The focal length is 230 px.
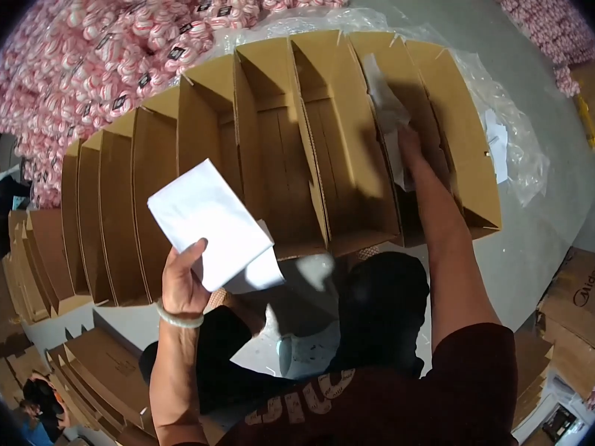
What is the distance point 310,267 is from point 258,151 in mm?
410

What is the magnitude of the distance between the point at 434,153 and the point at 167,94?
2.434ft

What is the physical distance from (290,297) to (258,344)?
0.233 meters

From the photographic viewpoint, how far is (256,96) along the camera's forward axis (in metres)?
0.665

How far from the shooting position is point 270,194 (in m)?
0.716

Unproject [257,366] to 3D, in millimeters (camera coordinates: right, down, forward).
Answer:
(-157, 549, 738)

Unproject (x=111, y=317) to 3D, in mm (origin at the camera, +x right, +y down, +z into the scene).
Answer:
(-794, 393, 663)

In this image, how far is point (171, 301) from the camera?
249 mm

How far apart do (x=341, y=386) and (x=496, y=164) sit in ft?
2.992

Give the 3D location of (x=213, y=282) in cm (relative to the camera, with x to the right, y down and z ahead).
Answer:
(-11.8, 8.2, 29.6)

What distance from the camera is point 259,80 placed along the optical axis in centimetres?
64.2

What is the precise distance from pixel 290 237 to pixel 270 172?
0.716 ft

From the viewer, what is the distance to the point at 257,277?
0.435 meters

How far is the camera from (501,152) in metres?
0.601

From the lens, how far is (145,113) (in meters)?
0.504

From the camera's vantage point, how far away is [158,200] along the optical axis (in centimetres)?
28.5

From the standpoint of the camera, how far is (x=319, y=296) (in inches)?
27.77
